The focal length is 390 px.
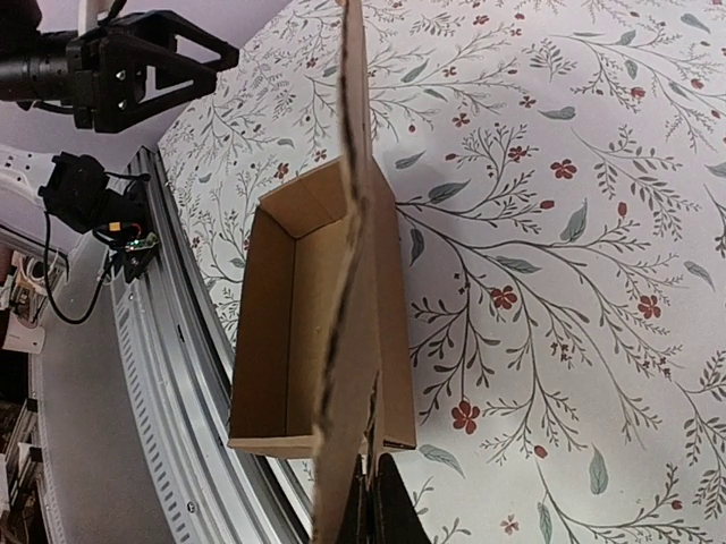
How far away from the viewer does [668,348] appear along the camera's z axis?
0.529ft

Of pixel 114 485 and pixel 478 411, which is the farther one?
pixel 114 485

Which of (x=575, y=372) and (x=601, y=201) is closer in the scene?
(x=575, y=372)

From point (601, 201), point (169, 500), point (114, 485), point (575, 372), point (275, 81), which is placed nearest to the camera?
point (575, 372)

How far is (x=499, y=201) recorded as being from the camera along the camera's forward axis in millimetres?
243

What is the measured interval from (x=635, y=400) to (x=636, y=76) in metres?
0.231

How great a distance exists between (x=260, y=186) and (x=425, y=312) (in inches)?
8.82

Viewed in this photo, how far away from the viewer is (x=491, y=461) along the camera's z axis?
19.0 cm

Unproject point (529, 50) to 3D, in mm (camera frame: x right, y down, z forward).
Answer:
(140, -187, 273)

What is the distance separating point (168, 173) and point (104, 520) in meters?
0.484

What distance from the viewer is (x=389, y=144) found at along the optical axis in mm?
309

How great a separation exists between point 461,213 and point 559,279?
8.1 centimetres

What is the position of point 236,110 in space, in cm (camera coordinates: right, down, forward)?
(-17.1, -21.2, 46.8)

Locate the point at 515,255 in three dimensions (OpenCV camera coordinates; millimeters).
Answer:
(93, -9, 225)

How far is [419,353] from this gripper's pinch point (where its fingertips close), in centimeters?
14.5

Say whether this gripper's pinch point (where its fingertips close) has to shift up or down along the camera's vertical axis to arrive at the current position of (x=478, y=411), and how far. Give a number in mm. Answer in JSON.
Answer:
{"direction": "down", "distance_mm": 28}

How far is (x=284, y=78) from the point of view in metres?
0.438

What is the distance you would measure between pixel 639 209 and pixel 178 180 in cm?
51.5

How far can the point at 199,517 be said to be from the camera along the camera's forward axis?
26.8 cm

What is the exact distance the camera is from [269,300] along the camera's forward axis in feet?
0.860

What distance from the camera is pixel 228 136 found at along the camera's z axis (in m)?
0.450

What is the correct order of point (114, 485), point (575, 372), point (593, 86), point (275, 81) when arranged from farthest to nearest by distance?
point (275, 81) → point (114, 485) → point (593, 86) → point (575, 372)

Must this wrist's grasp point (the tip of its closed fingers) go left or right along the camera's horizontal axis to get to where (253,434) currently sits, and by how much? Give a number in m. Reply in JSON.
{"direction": "left", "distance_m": 0.068}

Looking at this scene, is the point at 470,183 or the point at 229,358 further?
the point at 229,358

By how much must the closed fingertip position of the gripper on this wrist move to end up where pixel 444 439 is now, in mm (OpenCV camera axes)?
(45, 46, 114)

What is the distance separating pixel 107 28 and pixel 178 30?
0.194 ft

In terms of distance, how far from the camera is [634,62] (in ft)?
0.723
